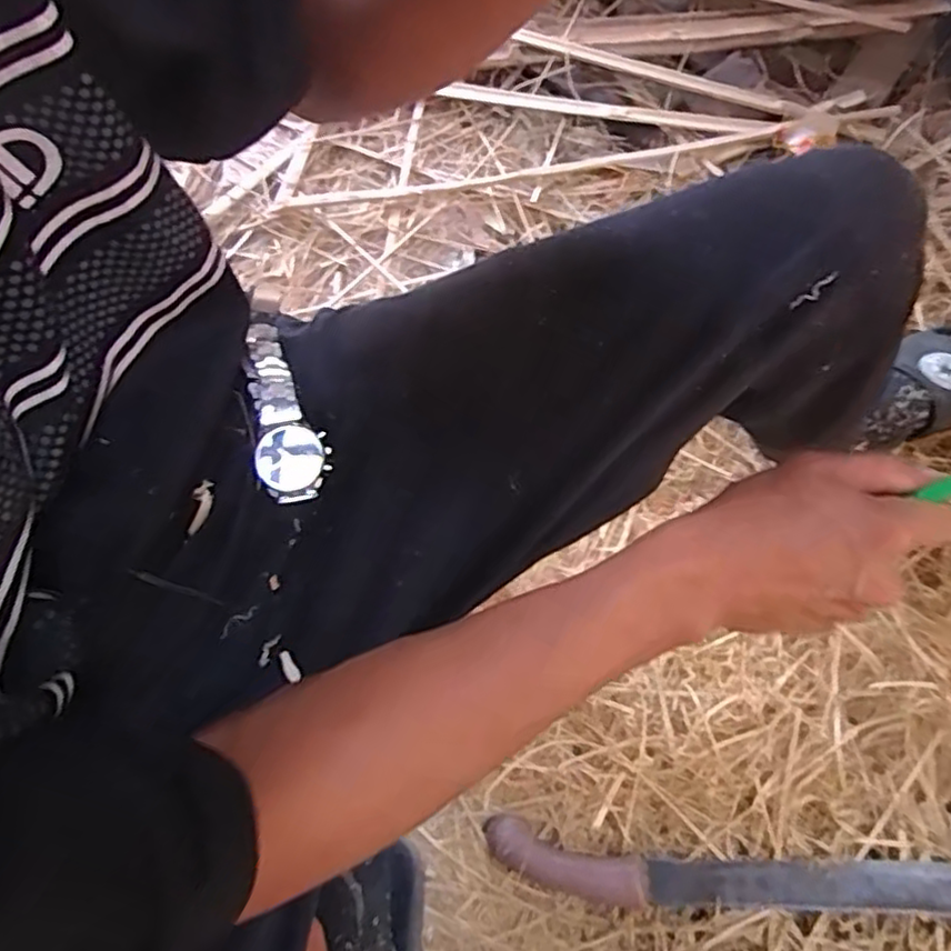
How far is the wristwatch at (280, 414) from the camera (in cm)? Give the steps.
Edge pixels: (271, 321), (284, 506)
True span ≈ 10.5 cm
Span in the image = √((284 - 271)² + (506 - 321)²) = 185 px
Focal length ≈ 720 px
Depth = focal length · true span / span in the image = 720 · 10.5 / 185 = 40.9 cm
